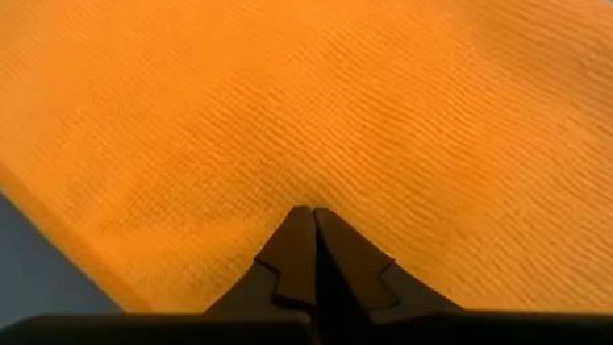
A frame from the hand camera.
How far back from the lens is the spot at pixel 83,132? Round it. Reply in plain English.
The estimated depth of the spot at pixel 83,132 from the camera is 12 centimeters.
How far back from the lens is the spot at pixel 434,117? Round it. Reply in plain English.
The estimated depth of the spot at pixel 434,117 from the camera is 12 centimeters.
How far back from the lens is the spot at pixel 530,102? Round it. Reply in plain English.
The estimated depth of the spot at pixel 530,102 from the camera is 12 centimeters.
How far back from the lens is the spot at pixel 315,57? Round it. Reply in plain English.
The estimated depth of the spot at pixel 315,57 from the camera is 12 centimeters.
How far back from the lens is the spot at pixel 315,108? Round it. Reply in plain English.
The estimated depth of the spot at pixel 315,108 from the camera is 12 centimeters.
